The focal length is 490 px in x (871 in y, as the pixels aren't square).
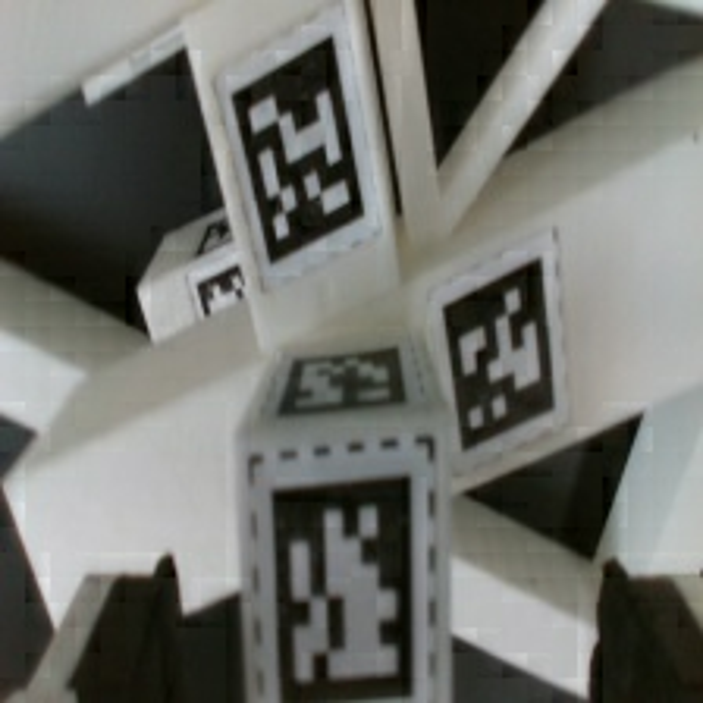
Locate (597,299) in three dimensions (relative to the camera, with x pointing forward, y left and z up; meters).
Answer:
(0.102, -0.049, 0.005)

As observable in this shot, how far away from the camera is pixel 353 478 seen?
0.071 meters

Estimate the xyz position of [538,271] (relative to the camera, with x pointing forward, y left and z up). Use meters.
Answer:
(0.101, -0.037, 0.008)

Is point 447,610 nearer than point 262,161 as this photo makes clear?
Yes

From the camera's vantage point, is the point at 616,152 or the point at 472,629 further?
the point at 472,629

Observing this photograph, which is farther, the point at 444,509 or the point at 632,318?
the point at 632,318

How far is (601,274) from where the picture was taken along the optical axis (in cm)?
10.1

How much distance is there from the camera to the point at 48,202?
0.636ft

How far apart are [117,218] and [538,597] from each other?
0.190 m

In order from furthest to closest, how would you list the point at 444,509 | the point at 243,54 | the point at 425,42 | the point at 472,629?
the point at 472,629, the point at 425,42, the point at 243,54, the point at 444,509

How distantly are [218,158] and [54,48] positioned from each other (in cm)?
3.1

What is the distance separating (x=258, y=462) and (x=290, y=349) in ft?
0.103

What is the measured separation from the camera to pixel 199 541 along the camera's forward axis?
11.3 centimetres

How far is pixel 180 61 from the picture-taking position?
185 mm

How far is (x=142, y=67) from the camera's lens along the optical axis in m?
0.163

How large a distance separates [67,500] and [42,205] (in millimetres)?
112

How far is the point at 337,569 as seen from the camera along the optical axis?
2.86 inches

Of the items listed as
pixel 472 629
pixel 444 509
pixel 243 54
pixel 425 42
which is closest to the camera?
pixel 444 509

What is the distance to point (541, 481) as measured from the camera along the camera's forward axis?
8.74 inches

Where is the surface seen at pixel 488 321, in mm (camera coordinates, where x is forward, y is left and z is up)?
(103, -27, 3)

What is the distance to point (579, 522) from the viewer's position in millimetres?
228

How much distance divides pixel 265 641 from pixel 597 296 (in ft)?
0.247
